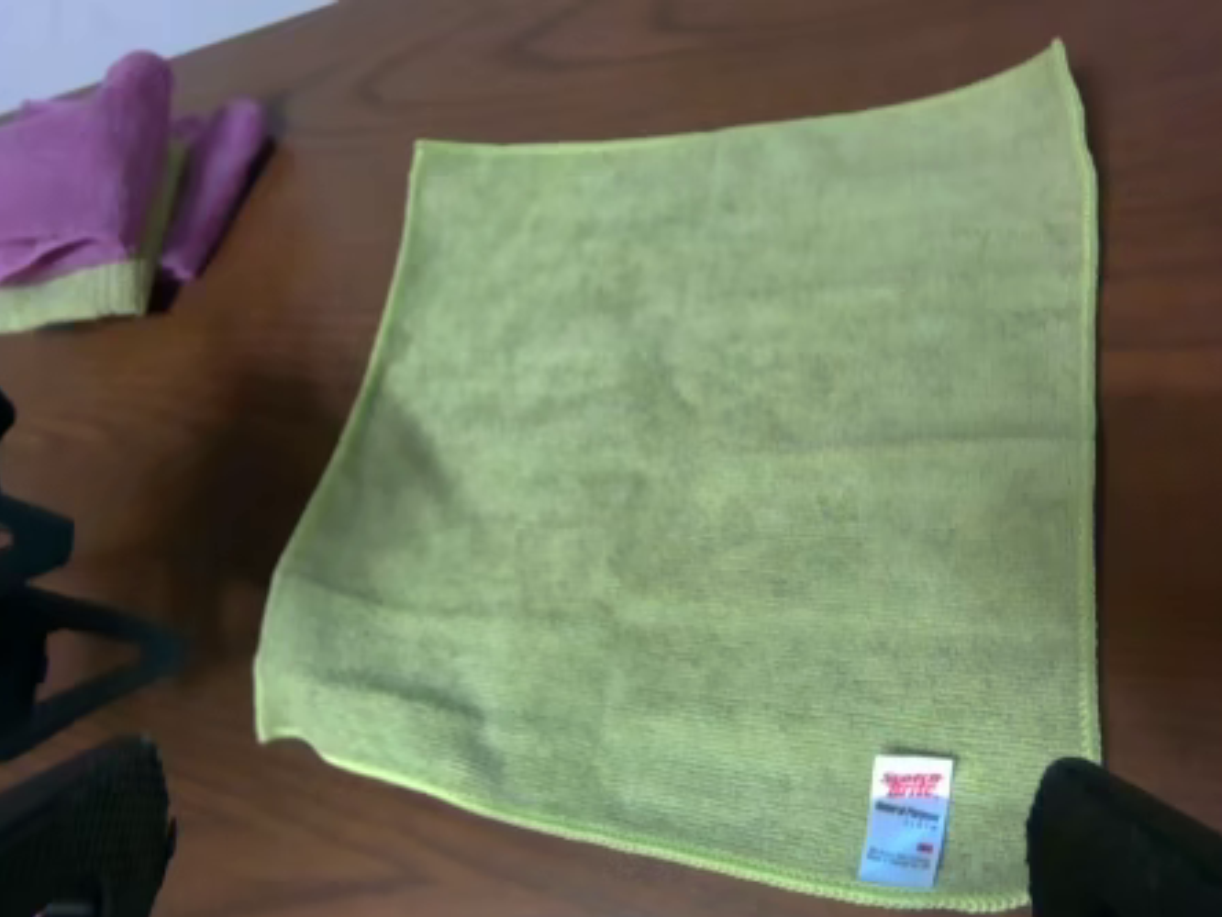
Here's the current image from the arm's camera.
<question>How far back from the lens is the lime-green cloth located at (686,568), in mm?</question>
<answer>Approx. 313 mm.</answer>
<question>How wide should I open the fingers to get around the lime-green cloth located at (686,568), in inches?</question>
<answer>Approx. 11.8 in.</answer>
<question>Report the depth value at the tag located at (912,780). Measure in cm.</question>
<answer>Approx. 25.3 cm.</answer>
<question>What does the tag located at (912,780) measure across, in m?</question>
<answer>Approx. 0.020 m.</answer>
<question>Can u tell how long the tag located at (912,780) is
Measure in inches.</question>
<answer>Approx. 1.3 in.</answer>
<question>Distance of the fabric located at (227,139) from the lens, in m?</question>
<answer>Approx. 0.552 m.</answer>
